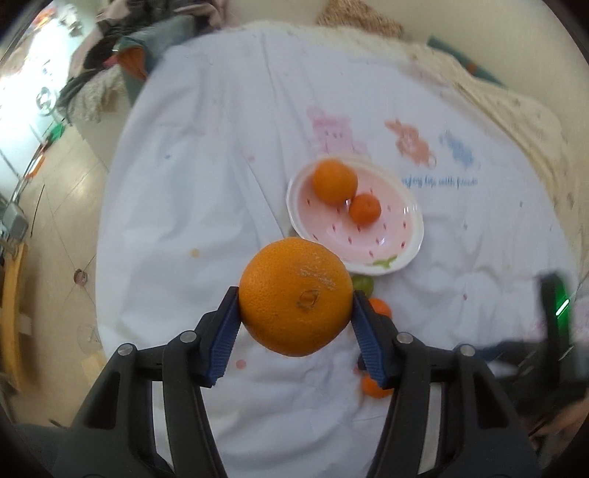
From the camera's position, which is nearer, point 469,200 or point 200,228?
point 200,228

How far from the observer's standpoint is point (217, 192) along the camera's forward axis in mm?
275

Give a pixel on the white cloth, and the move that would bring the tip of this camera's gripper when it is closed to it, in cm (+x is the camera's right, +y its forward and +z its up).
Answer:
(184, 206), offset (-13.9, 12.8, 7.2)

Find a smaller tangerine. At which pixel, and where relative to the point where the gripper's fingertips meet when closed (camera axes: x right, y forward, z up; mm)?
(364, 209), offset (91, 157, 70)

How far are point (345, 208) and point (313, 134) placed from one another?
16.3cm

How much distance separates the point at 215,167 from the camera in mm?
296

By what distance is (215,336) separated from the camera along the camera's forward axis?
7.6cm

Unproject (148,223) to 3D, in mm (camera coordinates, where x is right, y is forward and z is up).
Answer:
(-182, 238, 16)

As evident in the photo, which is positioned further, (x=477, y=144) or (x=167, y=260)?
(x=477, y=144)

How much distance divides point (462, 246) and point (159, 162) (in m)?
0.501

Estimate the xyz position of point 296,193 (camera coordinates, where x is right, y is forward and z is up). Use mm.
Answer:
(1, 297, 57)

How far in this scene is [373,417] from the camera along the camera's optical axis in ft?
0.565

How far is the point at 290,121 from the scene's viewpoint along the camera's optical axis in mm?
378

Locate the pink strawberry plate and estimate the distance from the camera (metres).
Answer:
[401,235], 0.301 metres

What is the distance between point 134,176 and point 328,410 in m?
0.391

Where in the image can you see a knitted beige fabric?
[508, 106]

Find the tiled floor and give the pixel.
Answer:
[62,191]

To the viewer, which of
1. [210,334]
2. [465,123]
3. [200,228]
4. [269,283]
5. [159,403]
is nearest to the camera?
[210,334]

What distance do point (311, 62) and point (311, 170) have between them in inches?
17.82

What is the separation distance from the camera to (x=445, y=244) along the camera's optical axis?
0.302 m

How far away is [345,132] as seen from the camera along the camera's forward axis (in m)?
0.392

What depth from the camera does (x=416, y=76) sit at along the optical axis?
0.593m
